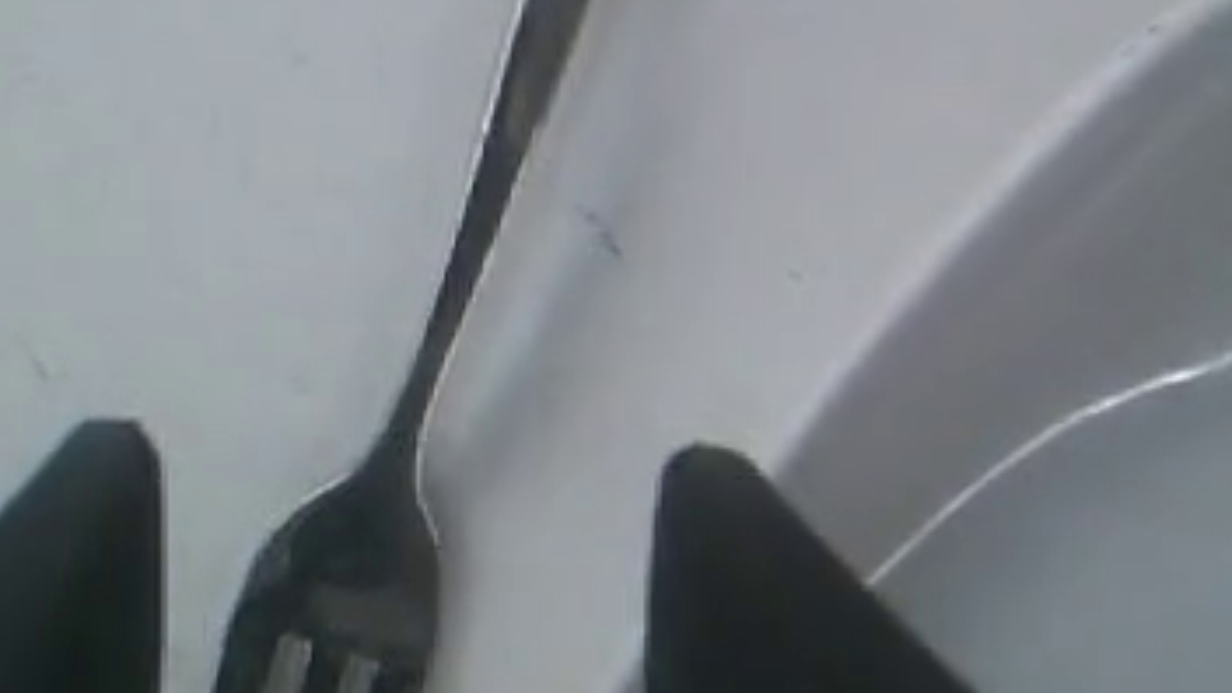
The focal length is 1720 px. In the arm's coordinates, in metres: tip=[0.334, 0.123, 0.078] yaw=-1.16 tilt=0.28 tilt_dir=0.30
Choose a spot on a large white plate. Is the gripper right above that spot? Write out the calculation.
Large white plate: pixel (1198, 575)
Where the gripper would land: (389, 433)
Gap right in the picture ≈ 0.094 m
Gap up in the picture ≈ -0.017 m
Picture right, in the arm's axes = (cos(yaw), sin(yaw)) = (cos(-1.16), sin(-1.16)) = (0.399, -0.917)
Picture up, in the arm's axes = (-sin(yaw), cos(yaw)) = (0.917, 0.399)
Move = gap right × picture right + gap up × picture up = 0.094 × (0.399, -0.917) + (-0.017) × (0.917, 0.399) = (0.022, -0.093) m
New position = tip + move = (0.334, 0.123) + (0.022, -0.093) = (0.356, 0.030) m
Distance to move = √(0.022² + (-0.093)²) = 0.096 m
Lined up (within 0.02 m)? 0.096 ≥ 0.02, so no
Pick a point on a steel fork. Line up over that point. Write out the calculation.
Steel fork: pixel (481, 260)
Where the gripper would land: (389, 433)
Gap right in the picture ≈ 0.010 m
Gap up in the picture ≈ 0.018 m
Picture right, in the arm's axes = (cos(yaw), sin(yaw)) = (cos(-1.16), sin(-1.16)) = (0.399, -0.917)
Picture up, in the arm's axes = (-sin(yaw), cos(yaw)) = (0.917, 0.399)
Move = gap right × picture right + gap up × picture up = 0.010 × (0.399, -0.917) + 0.018 × (0.917, 0.399) = (0.020, -0.002) m
New position = tip + move = (0.334, 0.123) + (0.020, -0.002) = (0.354, 0.121) m
Distance to move = √(0.020² + (-0.002)²) = 0.02010 m
Lined up already (within 0.02 m)? 0.02010 ≥ 0.02, so no
